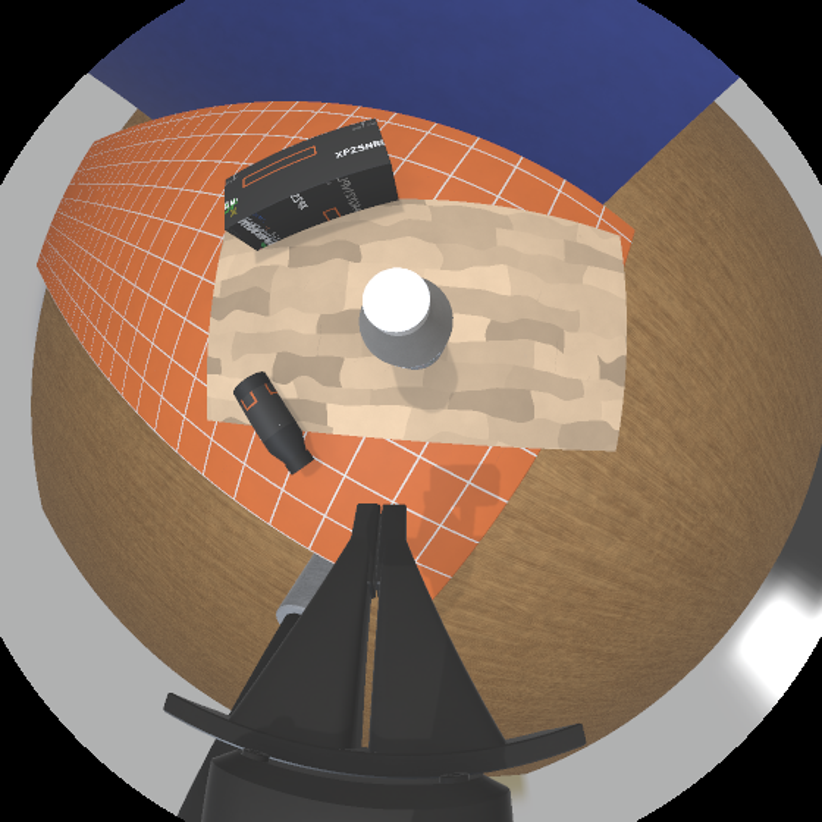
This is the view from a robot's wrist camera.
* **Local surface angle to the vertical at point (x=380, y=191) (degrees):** 0
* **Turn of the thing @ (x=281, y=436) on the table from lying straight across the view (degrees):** 55
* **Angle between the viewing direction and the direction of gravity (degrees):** 8
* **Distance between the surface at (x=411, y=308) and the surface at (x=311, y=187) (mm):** 204
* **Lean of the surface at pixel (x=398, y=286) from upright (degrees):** 90
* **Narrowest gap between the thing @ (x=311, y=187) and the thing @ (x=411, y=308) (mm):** 135
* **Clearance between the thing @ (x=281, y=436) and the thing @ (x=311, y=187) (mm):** 152
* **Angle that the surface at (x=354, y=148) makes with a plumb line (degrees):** 90
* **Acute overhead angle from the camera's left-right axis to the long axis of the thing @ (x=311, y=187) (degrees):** 14
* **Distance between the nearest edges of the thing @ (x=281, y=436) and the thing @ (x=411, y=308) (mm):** 117
